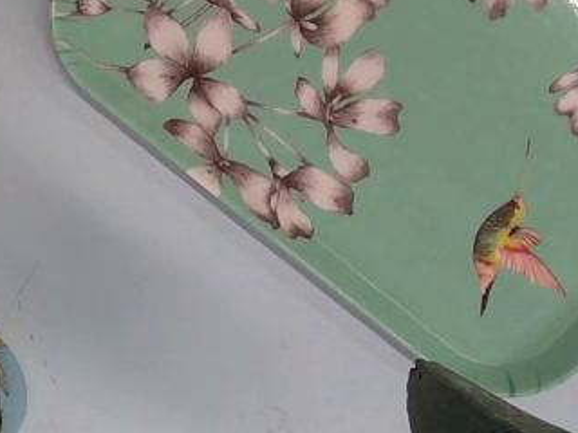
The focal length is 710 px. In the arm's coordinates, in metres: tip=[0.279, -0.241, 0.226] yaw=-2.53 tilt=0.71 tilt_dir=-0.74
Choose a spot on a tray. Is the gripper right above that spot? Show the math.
Tray: at (477, 82)
Spot straight below the gripper: (284, 253)
Offset right in the image ≈ 0.086 m
Offset up in the image ≈ 0.078 m
Image right, in the arm's axes = (cos(yaw), sin(yaw)) = (cos(-2.53), sin(-2.53)) = (-0.819, -0.574)
Image up, in the arm's axes = (-sin(yaw), cos(yaw)) = (0.574, -0.819)
Move = offset right × image right + offset up × image up = 0.086 × (-0.819, -0.574) + 0.078 × (0.574, -0.819) = (-0.026, -0.113) m
Target = tip + move = (0.279, -0.241) + (-0.026, -0.113) = (0.253, -0.354) m
Length of the move = √((-0.026)² + (-0.113)²) = 0.116 m
Lined up (within 0.02 m)? 0.116 ≥ 0.02, so no
